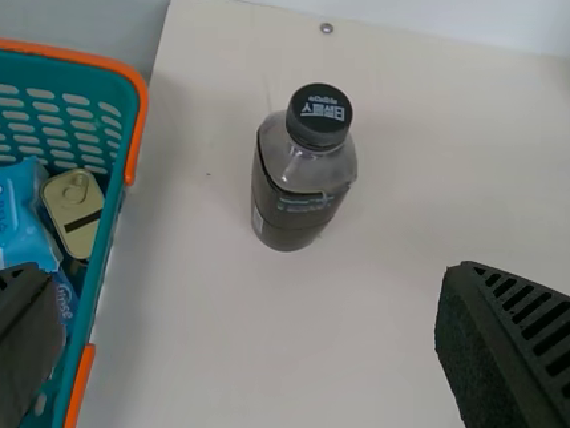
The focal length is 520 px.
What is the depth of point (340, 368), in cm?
41.7
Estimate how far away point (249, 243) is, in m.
0.448
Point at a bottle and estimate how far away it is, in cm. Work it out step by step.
Location: (304, 173)
Edge pixels: (251, 167), (356, 167)
Span in pixels = 356 - 251 = 105 px
Real span ≈ 7.2 cm
Depth = focal length × real span / span in pixels = 520 × 7.2 / 105 = 35.7 cm
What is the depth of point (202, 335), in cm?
41.2
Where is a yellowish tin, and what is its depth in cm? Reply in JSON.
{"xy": [75, 212], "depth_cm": 53.4}
